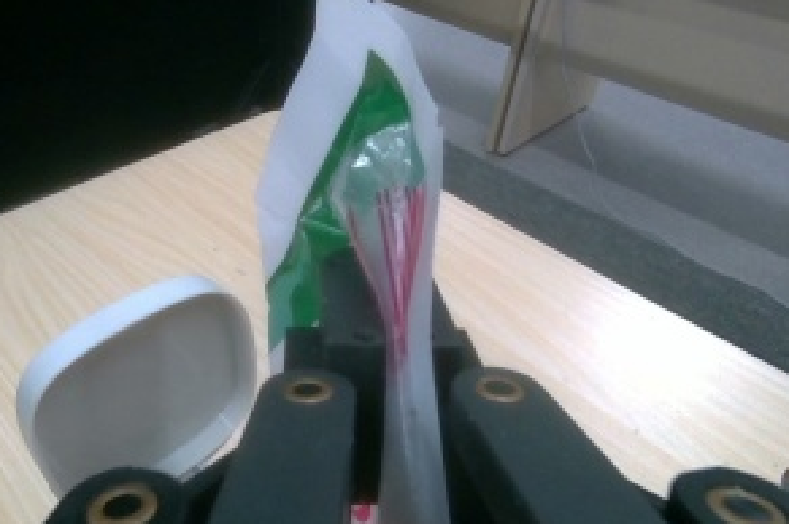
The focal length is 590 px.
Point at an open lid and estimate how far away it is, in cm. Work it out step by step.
Location: (136, 398)
Edges: (30, 450), (252, 339)
Apparent size = √((252 - 30)² + (450 - 339)²) = 248 px
True size ≈ 7.6 cm
Distance from the camera = focal length × true size / apparent size = 590 × 7.6 / 248 = 18.1 cm
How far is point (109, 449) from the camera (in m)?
0.184
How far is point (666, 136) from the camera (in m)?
2.012
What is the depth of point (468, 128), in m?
1.993
